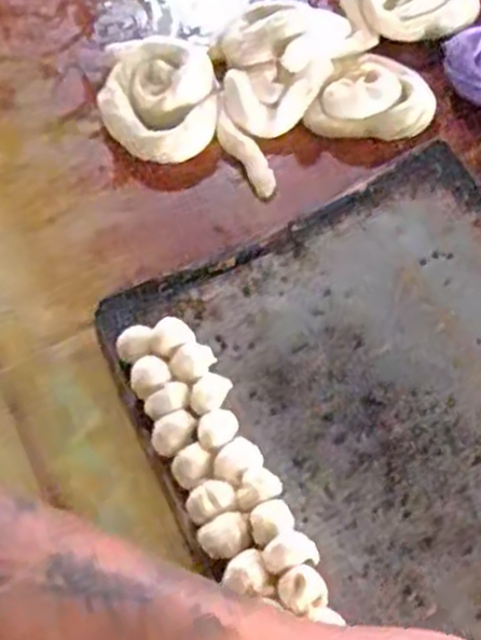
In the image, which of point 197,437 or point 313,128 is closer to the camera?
point 197,437

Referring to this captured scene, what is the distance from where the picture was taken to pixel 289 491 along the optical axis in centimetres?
58.5

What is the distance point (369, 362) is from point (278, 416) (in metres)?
0.079

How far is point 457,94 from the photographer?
2.398 ft

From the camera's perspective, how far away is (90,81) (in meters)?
0.768

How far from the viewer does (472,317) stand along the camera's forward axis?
611mm

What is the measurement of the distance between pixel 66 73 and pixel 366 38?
0.943 feet

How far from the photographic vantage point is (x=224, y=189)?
71.4 centimetres

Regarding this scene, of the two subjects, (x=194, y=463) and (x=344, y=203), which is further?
(x=344, y=203)

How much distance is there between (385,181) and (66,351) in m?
0.292

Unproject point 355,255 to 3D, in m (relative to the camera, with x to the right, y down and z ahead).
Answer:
(0.093, -0.052, 0.645)

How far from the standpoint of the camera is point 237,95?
2.398ft

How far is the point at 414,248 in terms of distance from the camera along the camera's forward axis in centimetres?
63.8

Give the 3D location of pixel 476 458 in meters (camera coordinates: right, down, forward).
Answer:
(0.169, 0.099, 0.571)

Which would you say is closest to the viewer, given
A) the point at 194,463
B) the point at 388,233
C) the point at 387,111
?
the point at 194,463

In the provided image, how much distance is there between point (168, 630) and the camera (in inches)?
14.55

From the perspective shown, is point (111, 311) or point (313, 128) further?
point (313, 128)

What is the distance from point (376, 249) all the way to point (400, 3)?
294 mm

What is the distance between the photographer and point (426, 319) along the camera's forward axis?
61.8 cm

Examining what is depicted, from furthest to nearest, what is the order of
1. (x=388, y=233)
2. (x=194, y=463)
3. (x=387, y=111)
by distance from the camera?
1. (x=387, y=111)
2. (x=388, y=233)
3. (x=194, y=463)

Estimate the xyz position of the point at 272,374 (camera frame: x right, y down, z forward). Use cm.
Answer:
(2.6, 4.0, 61.9)

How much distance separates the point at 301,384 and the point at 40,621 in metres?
0.293

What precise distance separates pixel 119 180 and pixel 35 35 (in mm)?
211
